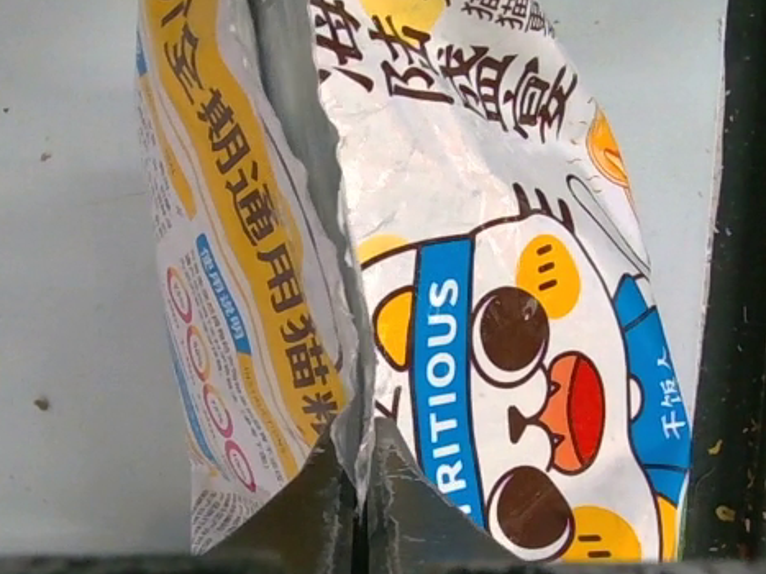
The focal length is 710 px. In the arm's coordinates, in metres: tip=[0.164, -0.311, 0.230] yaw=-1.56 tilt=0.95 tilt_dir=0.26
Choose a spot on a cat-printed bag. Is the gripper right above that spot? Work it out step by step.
Cat-printed bag: at (494, 258)
Spot straight below the gripper: (513, 392)
Offset right in the picture: about 0.021 m (measured parallel to the ground, though from here the point appears left of the landing spot)
Offset up in the picture: about 0.040 m
Picture right, in the arm's axes = (cos(yaw), sin(yaw)) = (cos(-1.56), sin(-1.56)) = (0.011, -1.000)
Picture up, in the arm's axes = (-sin(yaw), cos(yaw)) = (1.000, 0.011)
Move = offset right * picture right + offset up * picture up = 0.021 * (0.011, -1.000) + 0.040 * (1.000, 0.011) = (0.040, -0.021) m
Target = tip + move = (0.164, -0.311) + (0.040, -0.021) = (0.204, -0.332) m
Length of the move = sqrt(0.040^2 + (-0.021)^2) = 0.045 m
Lined up (within 0.02 m)? 0.045 >= 0.02, so no
